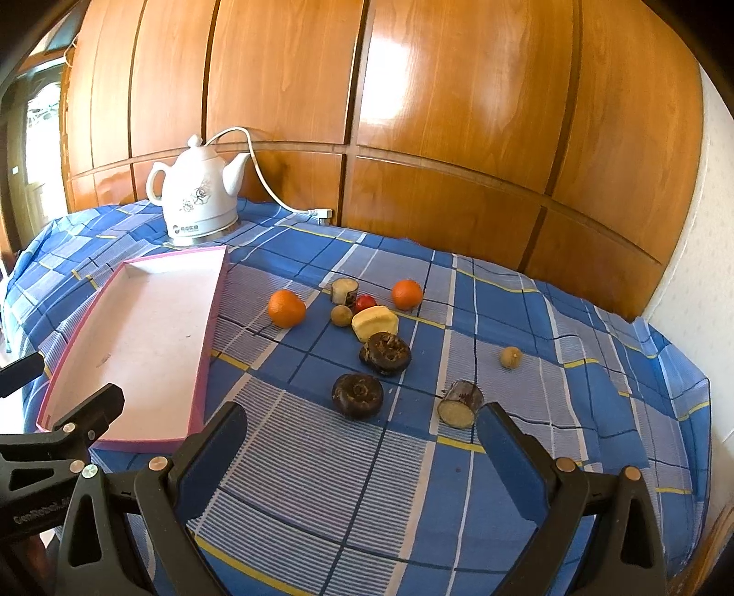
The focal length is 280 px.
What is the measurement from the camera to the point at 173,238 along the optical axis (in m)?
0.421

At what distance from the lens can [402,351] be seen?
264 mm

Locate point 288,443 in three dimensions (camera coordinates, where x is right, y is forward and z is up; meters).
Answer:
(-0.056, 0.196, -0.094)

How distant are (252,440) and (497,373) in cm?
25.4

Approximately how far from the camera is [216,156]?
1.294ft

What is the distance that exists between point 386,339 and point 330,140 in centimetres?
41.0

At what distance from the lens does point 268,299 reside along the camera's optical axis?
33.1 cm

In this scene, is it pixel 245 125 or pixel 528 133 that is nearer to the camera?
pixel 528 133

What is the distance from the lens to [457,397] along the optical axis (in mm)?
214

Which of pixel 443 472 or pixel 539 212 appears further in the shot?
pixel 539 212

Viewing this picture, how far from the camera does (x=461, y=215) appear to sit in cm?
47.4

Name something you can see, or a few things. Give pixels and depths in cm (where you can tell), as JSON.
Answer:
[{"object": "tan ball", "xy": [341, 316], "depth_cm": 30.3}, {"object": "red fruit", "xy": [366, 302], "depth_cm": 32.3}, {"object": "dark round fruit", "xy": [357, 394], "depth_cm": 21.7}, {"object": "table", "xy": [612, 435]}, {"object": "white kettle", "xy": [198, 206], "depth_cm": 38.8}, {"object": "yellow chunk", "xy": [375, 322], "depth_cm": 29.5}]

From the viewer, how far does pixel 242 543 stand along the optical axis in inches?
5.01

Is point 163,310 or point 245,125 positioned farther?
point 245,125

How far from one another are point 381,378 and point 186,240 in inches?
16.40

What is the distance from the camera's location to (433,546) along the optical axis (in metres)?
0.142

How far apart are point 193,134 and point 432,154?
1.877 ft

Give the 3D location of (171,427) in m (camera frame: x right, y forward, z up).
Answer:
(-0.154, 0.179, -0.087)
